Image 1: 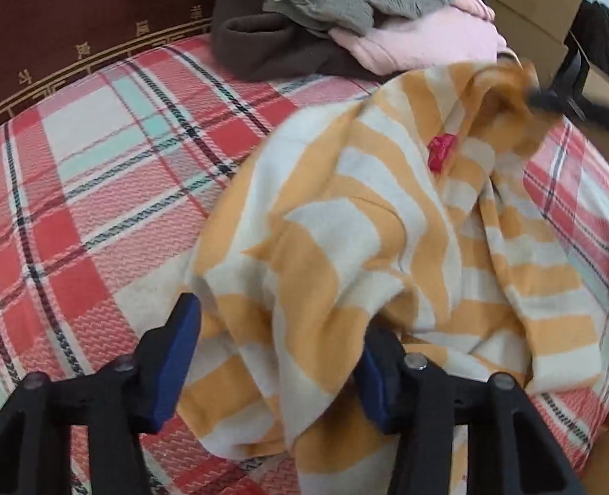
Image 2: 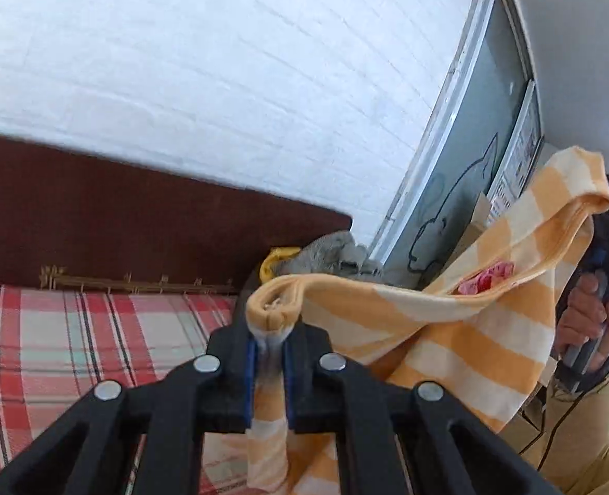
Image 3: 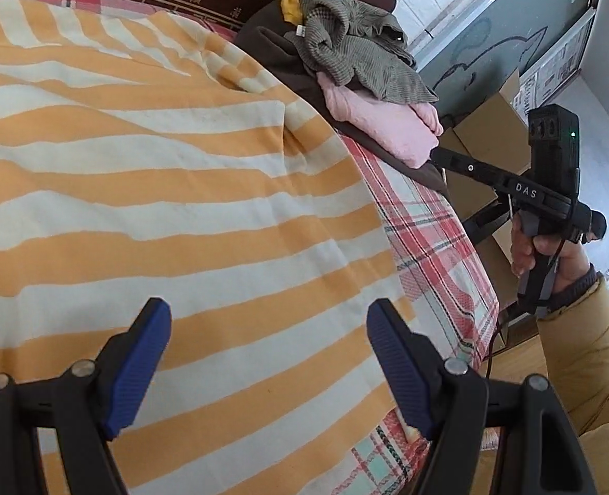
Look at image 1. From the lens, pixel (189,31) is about 30.7 centimeters away.
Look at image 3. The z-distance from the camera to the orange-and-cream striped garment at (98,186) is 14.8 centimeters.
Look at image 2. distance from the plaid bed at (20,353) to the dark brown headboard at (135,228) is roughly 27.4 centimeters
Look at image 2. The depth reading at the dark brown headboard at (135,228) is 46.8 centimeters.
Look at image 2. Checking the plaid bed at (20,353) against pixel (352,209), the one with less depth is the plaid bed at (20,353).
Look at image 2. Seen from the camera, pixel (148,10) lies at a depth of 31.5 centimeters.
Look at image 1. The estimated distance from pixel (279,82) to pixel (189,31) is 16.3 centimeters.
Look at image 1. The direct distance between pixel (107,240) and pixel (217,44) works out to 20.3 centimeters.
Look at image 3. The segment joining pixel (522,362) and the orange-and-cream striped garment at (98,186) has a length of 140.0 centimeters.
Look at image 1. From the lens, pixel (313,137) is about 17.6 centimeters away.
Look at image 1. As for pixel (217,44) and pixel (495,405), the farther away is pixel (217,44).
